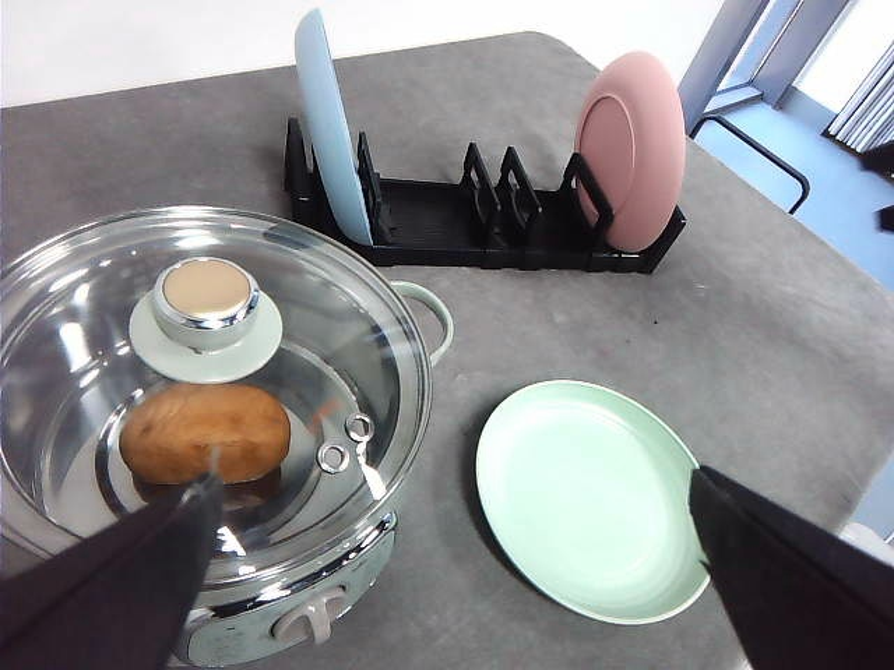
(1) If I flick the pink plate seen at (632, 138) sideways toward whichever left-or-right border of the image is closest, does it go left or right?
Solution: right
(2) Which way must the camera pan, left or right, for the green plate seen at (584, 473) to arrive at the middle of the frame?
Solution: right
